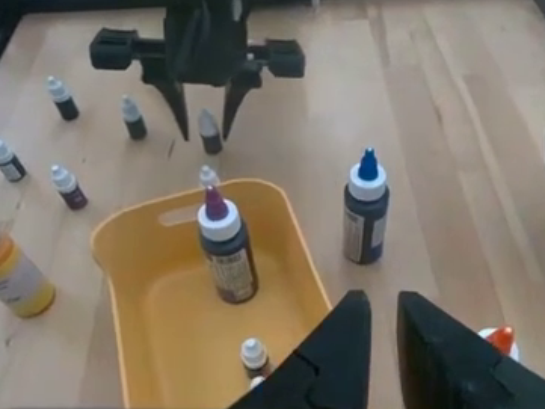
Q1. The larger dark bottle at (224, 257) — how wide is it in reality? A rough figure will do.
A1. Approx. 3 centimeters.

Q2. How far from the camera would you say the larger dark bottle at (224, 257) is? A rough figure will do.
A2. Approx. 35 centimeters.

